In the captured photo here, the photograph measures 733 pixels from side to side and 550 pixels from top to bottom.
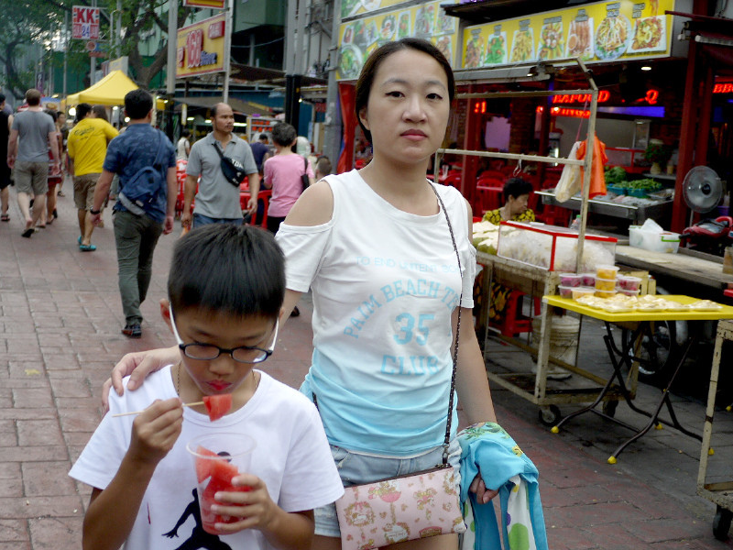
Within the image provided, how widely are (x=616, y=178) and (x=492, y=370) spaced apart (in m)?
6.84

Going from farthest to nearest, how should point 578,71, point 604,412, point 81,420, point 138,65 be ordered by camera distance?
point 138,65 → point 578,71 → point 604,412 → point 81,420

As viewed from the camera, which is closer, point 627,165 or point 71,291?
point 71,291

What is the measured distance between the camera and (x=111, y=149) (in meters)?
7.34

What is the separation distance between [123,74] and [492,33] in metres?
14.9

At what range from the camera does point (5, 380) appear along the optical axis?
584 cm

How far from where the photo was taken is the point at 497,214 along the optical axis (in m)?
8.12

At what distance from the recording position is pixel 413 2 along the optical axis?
600 inches

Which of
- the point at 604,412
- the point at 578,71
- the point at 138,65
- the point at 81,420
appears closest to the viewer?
the point at 81,420

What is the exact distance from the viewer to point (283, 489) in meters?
1.85

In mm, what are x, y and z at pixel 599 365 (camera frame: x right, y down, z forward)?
(2043, 792, 7816)

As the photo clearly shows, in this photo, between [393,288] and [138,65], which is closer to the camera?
[393,288]

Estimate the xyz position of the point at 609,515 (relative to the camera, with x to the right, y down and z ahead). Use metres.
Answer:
(1.24, 1.23, 4.56)

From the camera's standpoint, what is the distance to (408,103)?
229cm

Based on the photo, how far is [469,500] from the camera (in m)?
2.37

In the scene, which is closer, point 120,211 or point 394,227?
point 394,227

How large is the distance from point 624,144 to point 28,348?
12533mm

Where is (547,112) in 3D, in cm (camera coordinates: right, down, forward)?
(308, -277, 1515)

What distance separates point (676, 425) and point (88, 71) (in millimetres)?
51373

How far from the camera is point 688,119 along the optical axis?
11083mm

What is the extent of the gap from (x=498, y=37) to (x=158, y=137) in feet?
23.7

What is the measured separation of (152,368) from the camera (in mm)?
1861

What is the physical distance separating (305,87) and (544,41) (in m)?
11.4
